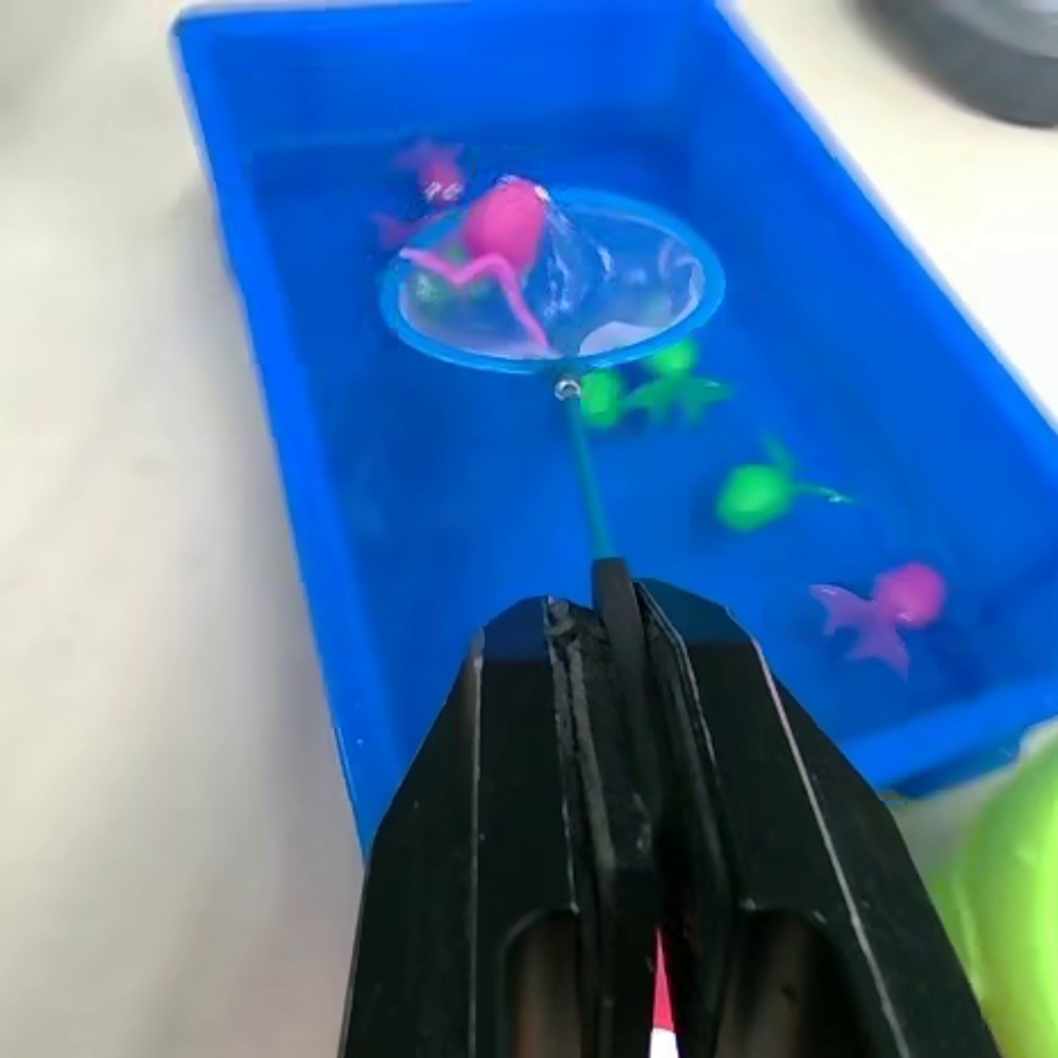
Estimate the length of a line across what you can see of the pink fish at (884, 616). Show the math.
True size ≈ 2.6 cm
Endpoints: (876, 580), (897, 670)
Size in pixels = √((897 - 876)² + (670 - 580)²) = 92 px
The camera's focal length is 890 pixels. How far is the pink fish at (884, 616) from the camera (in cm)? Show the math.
Distance = focal length × true size / size in pixels = 890 × 2.6 / 92 = 25.2 cm
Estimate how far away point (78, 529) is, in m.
0.25
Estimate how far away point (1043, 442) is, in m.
0.22
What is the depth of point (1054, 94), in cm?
41.7
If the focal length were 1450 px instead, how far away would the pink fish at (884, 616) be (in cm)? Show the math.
Distance = focal length × true size / size in pixels = 1450 × 2.6 / 92 = 41.0 cm
